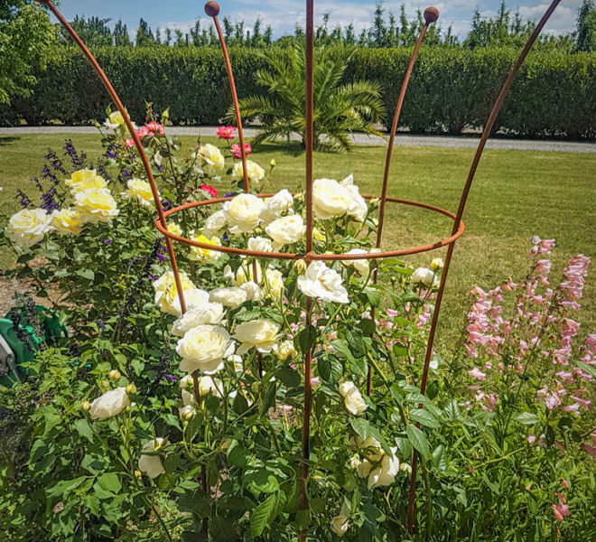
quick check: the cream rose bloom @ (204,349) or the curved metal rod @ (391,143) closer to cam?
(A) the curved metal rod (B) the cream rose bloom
(B) the cream rose bloom

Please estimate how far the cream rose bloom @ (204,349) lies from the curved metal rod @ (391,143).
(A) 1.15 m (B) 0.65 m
(B) 0.65 m

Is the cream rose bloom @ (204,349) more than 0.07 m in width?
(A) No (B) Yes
(B) Yes

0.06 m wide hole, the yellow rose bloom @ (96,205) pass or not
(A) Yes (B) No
(B) No

